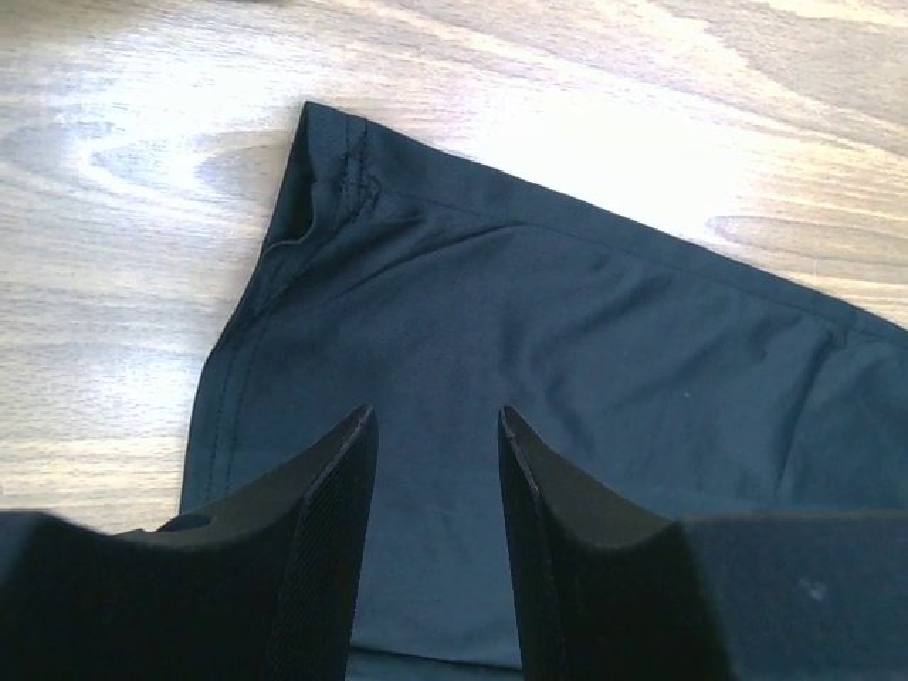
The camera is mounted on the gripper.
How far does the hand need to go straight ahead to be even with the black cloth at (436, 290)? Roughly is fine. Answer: The black cloth at (436, 290): 6 centimeters.
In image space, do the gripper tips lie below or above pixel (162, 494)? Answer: In the photo, the gripper tips are above pixel (162, 494).
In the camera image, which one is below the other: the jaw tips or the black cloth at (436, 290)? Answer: In the camera image, the jaw tips are below the black cloth at (436, 290).
